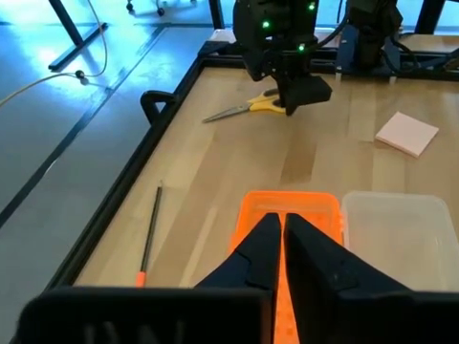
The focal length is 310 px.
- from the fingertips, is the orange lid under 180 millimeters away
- no
